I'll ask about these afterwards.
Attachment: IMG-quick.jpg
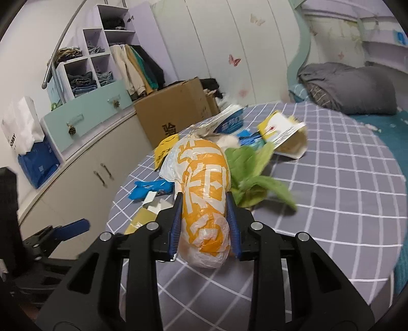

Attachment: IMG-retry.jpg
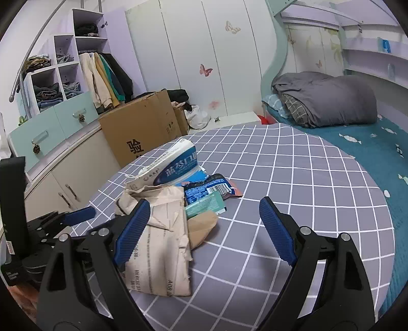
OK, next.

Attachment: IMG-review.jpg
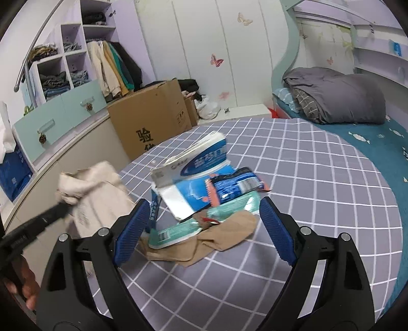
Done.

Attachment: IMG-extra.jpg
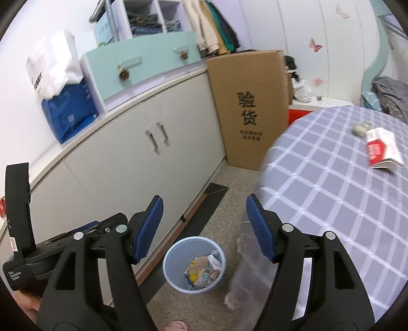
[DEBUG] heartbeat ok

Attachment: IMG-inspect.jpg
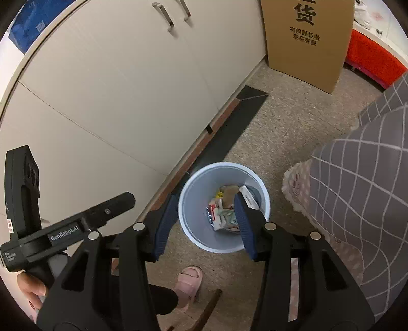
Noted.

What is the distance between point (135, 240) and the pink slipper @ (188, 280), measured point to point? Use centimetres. 66.7 cm
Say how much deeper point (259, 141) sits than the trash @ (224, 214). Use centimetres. 12.9 cm
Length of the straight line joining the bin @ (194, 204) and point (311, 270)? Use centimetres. 47.3 cm
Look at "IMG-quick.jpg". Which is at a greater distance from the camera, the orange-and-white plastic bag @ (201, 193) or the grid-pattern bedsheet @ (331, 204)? The grid-pattern bedsheet
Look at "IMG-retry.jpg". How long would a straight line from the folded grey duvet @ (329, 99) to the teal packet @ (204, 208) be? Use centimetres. 106.5 cm
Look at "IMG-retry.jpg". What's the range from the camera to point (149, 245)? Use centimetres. 15.1 cm
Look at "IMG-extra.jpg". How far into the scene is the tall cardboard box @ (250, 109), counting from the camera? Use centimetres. 87.4 cm
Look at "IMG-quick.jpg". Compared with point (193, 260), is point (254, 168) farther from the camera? Yes
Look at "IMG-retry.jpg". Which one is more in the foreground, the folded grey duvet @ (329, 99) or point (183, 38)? The folded grey duvet @ (329, 99)
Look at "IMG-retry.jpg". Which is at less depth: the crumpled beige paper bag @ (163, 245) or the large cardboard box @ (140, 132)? The crumpled beige paper bag
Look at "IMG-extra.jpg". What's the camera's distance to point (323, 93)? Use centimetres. 103.0 cm
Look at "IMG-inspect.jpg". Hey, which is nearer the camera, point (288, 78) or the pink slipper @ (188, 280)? The pink slipper @ (188, 280)
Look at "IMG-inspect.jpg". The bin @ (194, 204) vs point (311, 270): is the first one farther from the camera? Yes
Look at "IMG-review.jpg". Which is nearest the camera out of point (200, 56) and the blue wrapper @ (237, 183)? The blue wrapper @ (237, 183)
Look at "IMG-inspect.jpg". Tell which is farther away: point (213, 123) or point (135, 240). Point (213, 123)
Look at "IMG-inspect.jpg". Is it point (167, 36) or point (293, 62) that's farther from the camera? Point (293, 62)
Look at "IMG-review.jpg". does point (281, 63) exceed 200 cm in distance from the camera No
